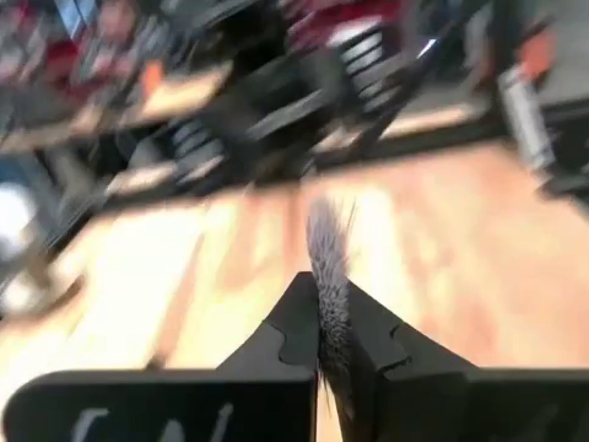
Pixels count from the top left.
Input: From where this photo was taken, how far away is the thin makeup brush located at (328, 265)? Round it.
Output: About 10 centimetres.
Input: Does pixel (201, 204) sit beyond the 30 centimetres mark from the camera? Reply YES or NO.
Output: YES.
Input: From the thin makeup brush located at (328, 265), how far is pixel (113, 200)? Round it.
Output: About 73 centimetres.
